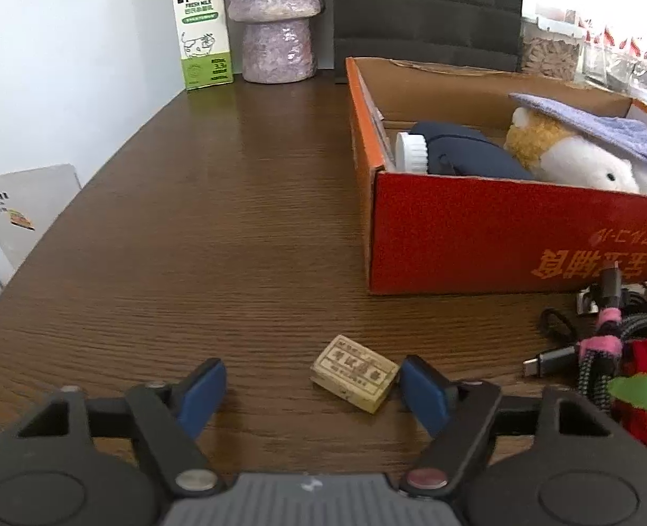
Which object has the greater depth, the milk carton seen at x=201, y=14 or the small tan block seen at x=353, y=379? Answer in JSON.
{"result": "milk carton"}
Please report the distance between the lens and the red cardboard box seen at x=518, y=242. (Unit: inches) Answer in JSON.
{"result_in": 6.7}
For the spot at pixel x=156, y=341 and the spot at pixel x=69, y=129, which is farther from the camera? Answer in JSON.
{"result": "spot at pixel x=69, y=129"}
